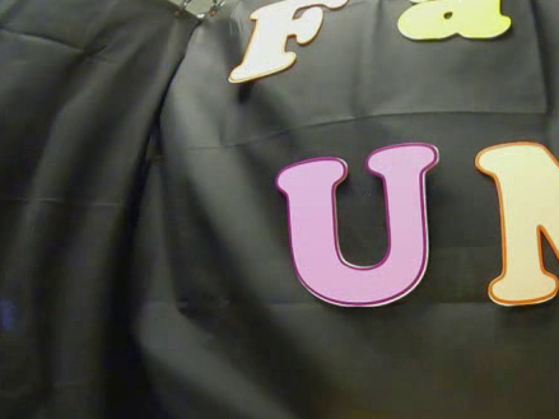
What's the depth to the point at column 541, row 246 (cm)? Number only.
53.0
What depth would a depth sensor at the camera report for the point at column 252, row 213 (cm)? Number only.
78.0
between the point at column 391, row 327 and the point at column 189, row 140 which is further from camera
point at column 189, row 140
